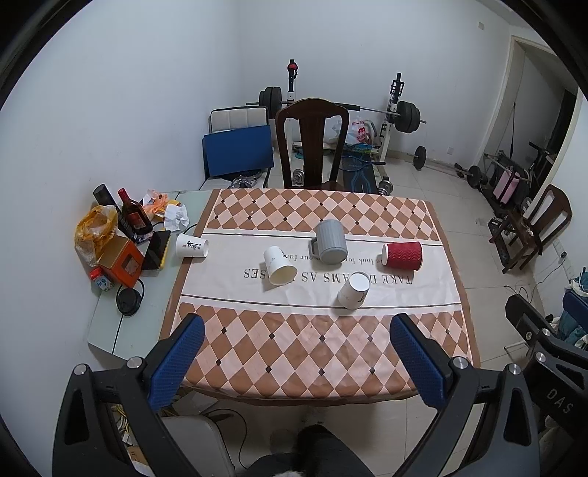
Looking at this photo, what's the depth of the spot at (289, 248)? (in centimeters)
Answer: roughly 66.9 cm
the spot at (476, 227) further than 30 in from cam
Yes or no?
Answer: yes
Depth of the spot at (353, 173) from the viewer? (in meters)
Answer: roughly 1.877 m
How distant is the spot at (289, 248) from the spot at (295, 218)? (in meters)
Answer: roughly 0.125 m
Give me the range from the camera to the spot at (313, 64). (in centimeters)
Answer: roughly 164.2 cm
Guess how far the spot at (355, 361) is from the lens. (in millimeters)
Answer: roughly 469 mm
